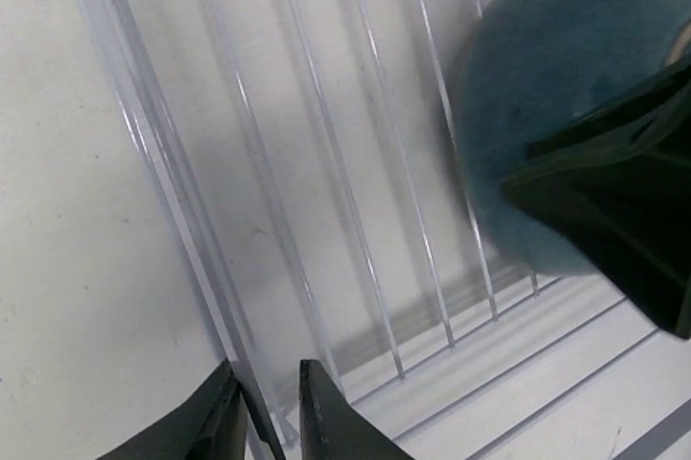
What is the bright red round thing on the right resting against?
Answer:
It's blue, not red, and it's against the rack's wires.
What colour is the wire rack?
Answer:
White
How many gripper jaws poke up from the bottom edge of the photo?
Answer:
There are two gripper jaws at the bottom edge.
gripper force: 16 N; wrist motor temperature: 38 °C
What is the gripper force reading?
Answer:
It reads 16 N.
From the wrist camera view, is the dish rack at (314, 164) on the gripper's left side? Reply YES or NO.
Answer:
NO
